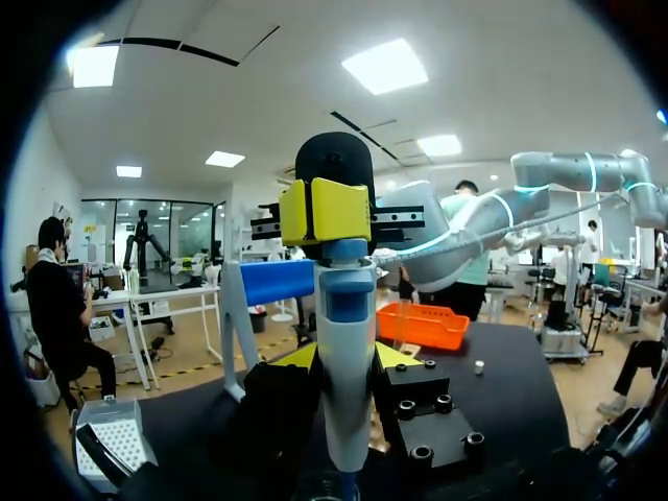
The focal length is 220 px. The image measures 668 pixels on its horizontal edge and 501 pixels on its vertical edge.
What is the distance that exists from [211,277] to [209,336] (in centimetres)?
119.5

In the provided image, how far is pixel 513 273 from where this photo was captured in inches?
142.05

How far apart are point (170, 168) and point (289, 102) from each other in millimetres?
2961

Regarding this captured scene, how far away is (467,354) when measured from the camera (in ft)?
1.71

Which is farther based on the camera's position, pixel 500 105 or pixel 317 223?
pixel 500 105

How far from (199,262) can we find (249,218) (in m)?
3.15

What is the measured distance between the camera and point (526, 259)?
3533 mm

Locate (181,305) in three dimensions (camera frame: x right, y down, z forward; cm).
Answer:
(-295.2, 79.1, 314.1)

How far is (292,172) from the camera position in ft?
13.70

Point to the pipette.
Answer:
(348, 376)

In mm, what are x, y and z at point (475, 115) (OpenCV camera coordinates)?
(1543, -1731, 1860)

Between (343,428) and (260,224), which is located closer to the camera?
(343,428)

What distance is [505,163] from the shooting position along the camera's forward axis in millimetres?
2791

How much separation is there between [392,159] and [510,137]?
2.08 metres

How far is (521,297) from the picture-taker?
3.80 m

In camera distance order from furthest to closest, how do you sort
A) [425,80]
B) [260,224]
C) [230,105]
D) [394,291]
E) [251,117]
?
[394,291], [251,117], [230,105], [425,80], [260,224]

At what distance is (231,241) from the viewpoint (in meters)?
4.47

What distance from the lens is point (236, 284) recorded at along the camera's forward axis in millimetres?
293
